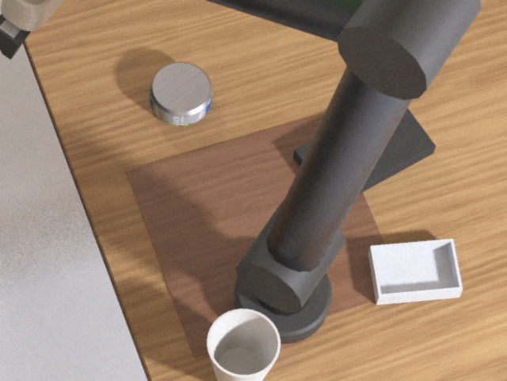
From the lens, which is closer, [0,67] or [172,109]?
[172,109]

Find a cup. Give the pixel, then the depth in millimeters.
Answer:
[242, 345], 2272 millimeters

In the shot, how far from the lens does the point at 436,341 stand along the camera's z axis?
90.62 inches

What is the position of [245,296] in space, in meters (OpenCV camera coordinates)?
(-0.011, 0.135, 2.272)

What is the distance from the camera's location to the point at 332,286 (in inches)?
91.52

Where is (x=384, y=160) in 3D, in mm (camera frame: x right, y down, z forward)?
(176, -40, 2387)

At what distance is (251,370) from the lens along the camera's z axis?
226.3 centimetres

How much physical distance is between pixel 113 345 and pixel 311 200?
123.9 centimetres

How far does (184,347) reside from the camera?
89.59 inches

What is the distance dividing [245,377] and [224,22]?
570 mm

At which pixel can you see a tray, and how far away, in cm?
(414, 271), 233.8 cm

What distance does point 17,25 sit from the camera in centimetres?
202.1

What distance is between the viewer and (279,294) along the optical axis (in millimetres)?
2164

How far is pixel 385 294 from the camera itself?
2.296m

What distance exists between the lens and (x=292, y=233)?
204.6 centimetres

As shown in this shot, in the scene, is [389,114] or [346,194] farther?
[346,194]

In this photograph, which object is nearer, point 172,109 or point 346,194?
point 346,194

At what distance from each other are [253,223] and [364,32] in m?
0.790

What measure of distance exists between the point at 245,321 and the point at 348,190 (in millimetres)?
368
